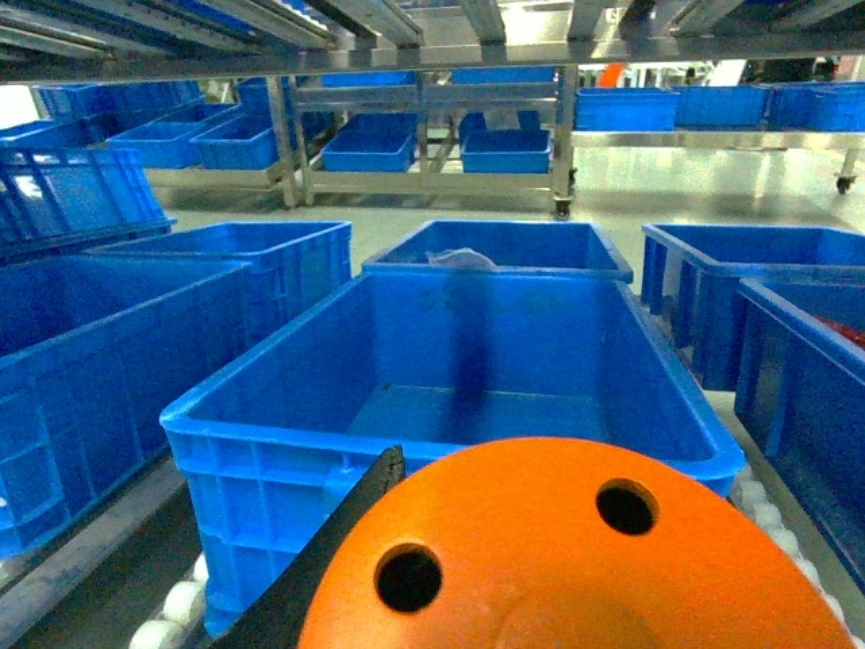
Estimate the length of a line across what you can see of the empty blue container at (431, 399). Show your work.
Physical size ≈ 37.1 cm
Opposite edges: (178, 468), (656, 338)
Apparent size = √((656 - 178)² + (468 - 338)²) = 495 px
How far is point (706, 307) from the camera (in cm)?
70.2
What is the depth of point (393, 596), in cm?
6.8
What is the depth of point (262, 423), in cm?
41.8
